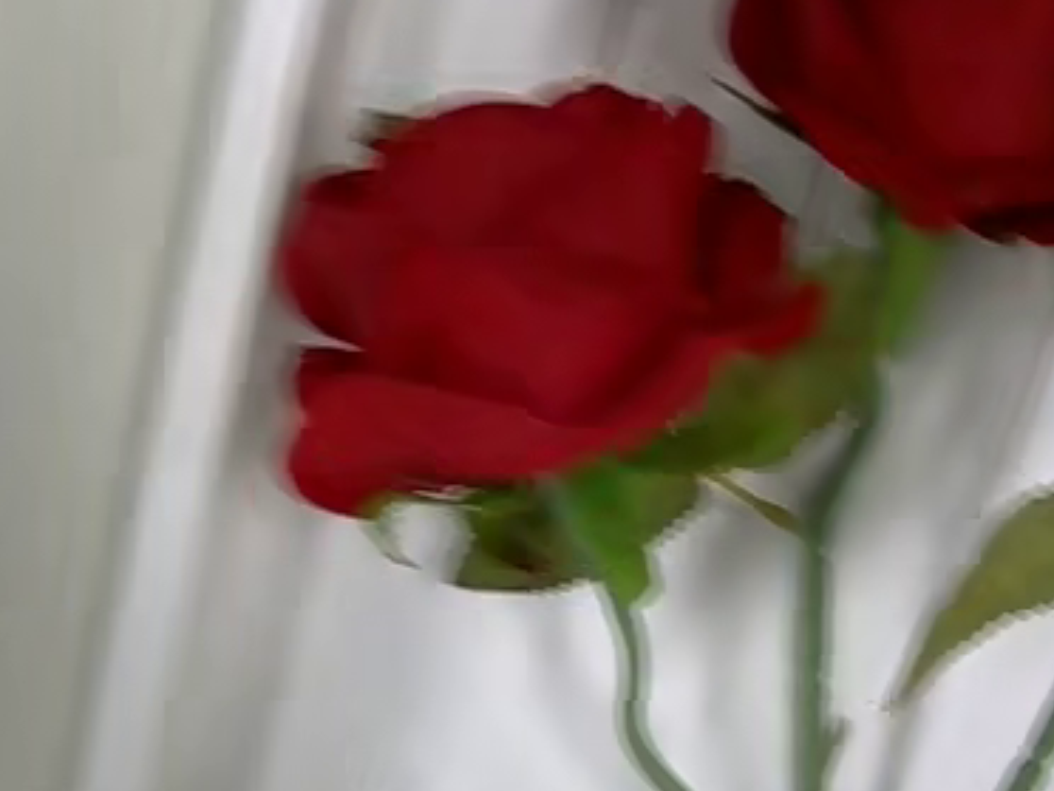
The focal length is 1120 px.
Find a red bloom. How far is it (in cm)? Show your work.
Location: (488, 293)
Edges: (501, 103), (569, 466)
Span in pixels = √((569 − 501)² + (466 − 103)²) = 369 px
Real span ≈ 6.0 cm
Depth = focal length × real span ÷ span in pixels = 1120 × 6.0 ÷ 369 = 18.2 cm
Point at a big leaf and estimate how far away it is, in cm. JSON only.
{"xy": [1046, 551], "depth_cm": 19.3}
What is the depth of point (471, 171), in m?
0.181
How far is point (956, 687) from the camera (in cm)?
26.3
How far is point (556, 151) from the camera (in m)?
0.179
